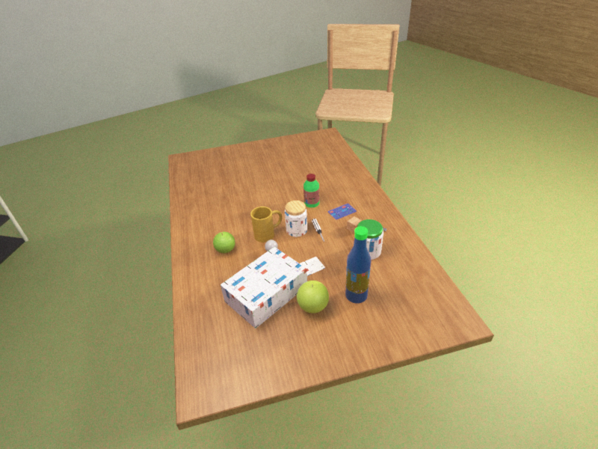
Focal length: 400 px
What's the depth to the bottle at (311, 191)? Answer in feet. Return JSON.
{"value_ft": 4.4}
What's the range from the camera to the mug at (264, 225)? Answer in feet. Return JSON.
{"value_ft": 4.0}
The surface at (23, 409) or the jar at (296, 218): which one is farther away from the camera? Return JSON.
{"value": "surface at (23, 409)"}
